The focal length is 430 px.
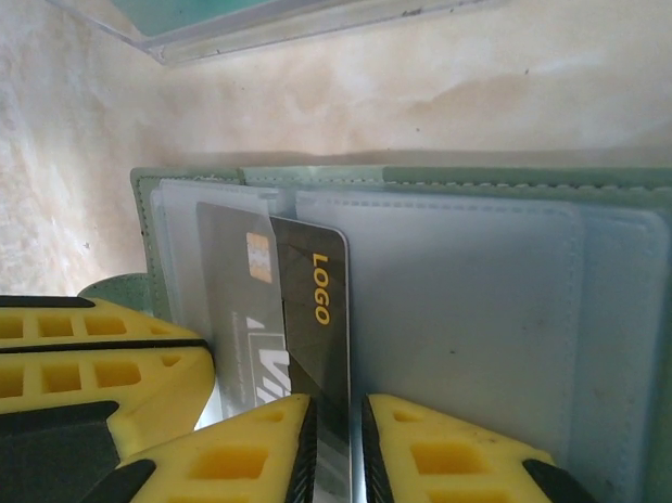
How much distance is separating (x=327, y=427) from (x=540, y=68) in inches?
3.21

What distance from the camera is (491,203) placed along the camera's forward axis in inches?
2.55

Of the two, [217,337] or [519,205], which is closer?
[519,205]

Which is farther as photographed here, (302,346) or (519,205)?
(302,346)

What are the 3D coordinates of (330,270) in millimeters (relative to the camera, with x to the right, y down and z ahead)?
(-1, 4, 85)

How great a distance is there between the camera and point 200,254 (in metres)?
0.118

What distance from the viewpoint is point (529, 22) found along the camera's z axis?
0.207ft

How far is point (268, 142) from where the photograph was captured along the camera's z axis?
10.6 cm

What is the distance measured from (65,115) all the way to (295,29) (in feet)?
0.488

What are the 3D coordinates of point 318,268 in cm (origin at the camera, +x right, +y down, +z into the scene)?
(-0.4, 0.3, 8.7)

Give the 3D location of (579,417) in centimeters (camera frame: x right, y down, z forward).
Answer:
(3.7, 2.5, 6.3)

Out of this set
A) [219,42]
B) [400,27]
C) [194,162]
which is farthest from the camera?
[194,162]

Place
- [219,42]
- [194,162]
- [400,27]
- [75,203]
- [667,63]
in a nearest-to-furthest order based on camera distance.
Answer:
[667,63]
[400,27]
[219,42]
[194,162]
[75,203]

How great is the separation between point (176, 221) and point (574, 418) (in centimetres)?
10.8

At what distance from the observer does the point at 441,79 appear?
0.074 m

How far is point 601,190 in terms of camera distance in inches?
2.37

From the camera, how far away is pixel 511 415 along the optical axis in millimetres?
70

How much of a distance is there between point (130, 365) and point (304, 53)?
0.088m

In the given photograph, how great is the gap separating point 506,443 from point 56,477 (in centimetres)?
8.9

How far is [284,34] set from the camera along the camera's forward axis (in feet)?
0.307

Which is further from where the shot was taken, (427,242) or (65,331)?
(65,331)

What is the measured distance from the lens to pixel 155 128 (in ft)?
0.461

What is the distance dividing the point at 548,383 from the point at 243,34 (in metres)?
0.098
